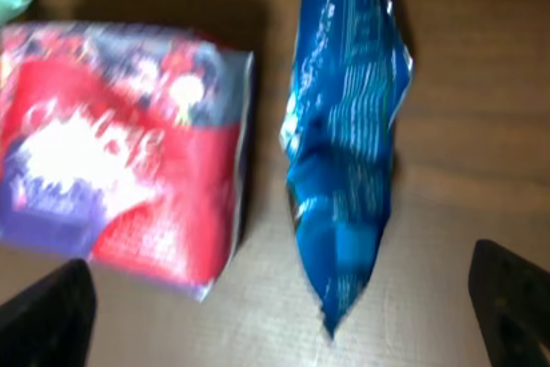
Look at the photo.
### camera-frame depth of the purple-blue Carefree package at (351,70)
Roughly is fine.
19cm

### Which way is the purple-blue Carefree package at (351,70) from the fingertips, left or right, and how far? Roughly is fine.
3cm to the right

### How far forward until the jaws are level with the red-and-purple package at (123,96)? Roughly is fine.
11cm

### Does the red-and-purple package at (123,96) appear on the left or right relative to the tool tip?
left

